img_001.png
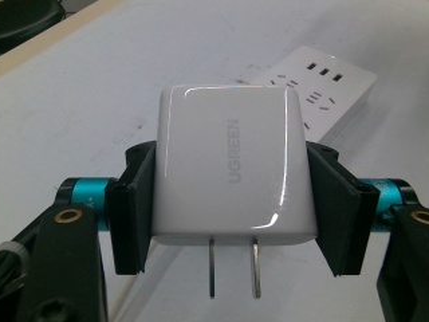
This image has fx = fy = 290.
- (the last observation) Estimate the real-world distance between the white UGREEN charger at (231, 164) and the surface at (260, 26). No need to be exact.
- 15 inches
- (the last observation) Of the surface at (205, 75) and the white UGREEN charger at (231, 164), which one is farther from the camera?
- The surface at (205, 75)
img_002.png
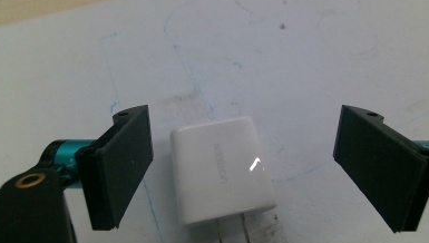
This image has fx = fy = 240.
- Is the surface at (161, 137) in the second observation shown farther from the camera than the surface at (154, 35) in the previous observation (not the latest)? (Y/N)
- N
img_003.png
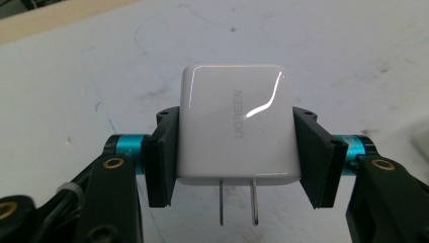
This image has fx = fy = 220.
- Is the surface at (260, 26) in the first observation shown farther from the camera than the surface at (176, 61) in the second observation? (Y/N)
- Y
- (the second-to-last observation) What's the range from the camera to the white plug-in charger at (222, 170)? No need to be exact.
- 5 inches
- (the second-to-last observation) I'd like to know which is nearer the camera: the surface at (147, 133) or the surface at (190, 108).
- The surface at (147, 133)
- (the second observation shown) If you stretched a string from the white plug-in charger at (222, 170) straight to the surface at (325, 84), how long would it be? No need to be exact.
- 4 inches
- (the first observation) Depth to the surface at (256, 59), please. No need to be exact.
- 14 inches
